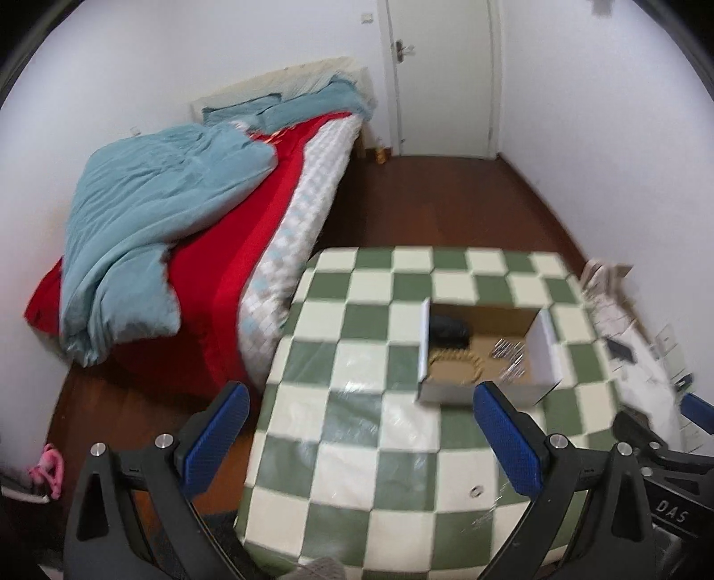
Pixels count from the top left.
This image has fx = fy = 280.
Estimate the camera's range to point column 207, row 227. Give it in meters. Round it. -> Point column 207, row 227 sits about 0.60 meters away.
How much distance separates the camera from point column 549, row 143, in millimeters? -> It's roughly 1123 millimeters from the lens.
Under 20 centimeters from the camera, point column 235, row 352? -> no
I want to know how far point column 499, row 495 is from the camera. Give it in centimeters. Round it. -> Around 24 centimeters.
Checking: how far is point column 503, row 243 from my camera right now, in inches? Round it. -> Estimated at 48 inches.
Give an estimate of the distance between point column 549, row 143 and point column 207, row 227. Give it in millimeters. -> Estimated: 1765 millimeters.
